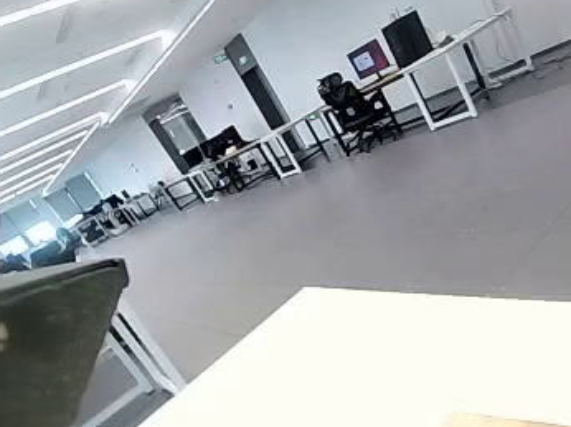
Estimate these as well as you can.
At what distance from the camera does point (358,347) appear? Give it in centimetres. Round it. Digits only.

54

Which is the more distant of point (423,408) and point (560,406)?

point (423,408)

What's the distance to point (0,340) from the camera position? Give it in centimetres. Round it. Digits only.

7

